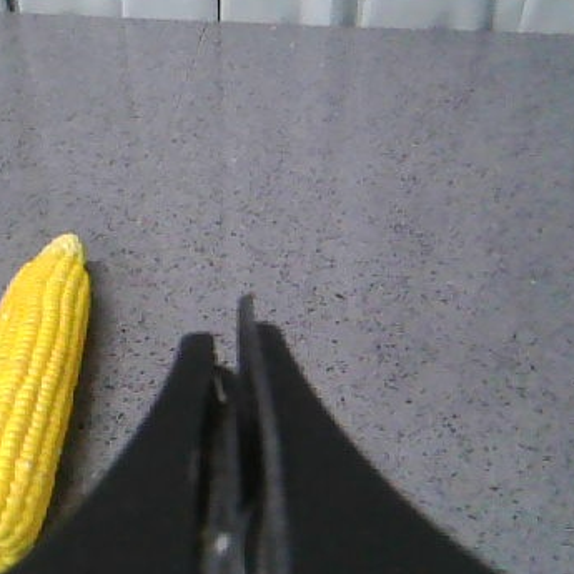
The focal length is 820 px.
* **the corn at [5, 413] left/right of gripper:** left
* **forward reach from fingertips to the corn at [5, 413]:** 17.1 centimeters
